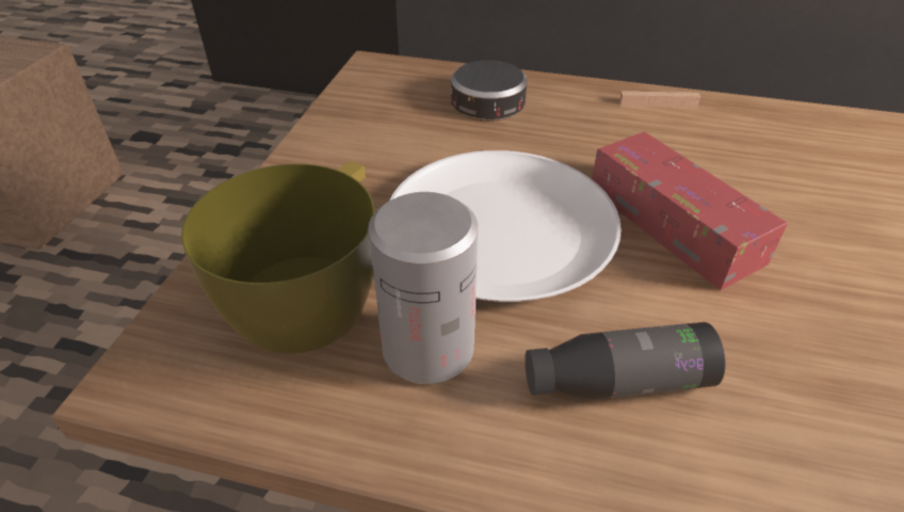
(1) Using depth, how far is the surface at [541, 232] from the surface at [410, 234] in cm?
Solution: 21.2 centimeters
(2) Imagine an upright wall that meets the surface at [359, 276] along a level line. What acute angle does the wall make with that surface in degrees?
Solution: 5°
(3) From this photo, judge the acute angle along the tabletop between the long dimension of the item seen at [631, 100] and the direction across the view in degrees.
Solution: 2°
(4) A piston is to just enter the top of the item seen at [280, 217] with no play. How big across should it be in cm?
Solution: 12.8 centimeters
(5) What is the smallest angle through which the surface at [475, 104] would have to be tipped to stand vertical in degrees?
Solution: 0°
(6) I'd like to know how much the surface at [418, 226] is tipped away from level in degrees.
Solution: 0°
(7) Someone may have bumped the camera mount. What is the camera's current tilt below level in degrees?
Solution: 43°
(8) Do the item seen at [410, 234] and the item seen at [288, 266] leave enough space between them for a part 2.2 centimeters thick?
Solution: no
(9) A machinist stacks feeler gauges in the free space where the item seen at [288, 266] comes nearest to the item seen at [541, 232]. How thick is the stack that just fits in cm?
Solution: 2.6 centimeters
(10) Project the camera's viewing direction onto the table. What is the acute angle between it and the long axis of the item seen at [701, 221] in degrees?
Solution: 31°
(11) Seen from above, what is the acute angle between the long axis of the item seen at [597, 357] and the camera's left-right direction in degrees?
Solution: 7°
